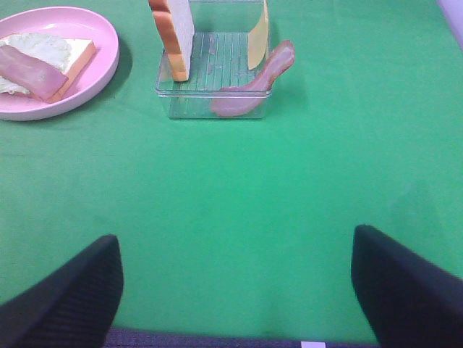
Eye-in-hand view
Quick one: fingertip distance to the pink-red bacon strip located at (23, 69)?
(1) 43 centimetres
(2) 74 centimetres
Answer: (1)
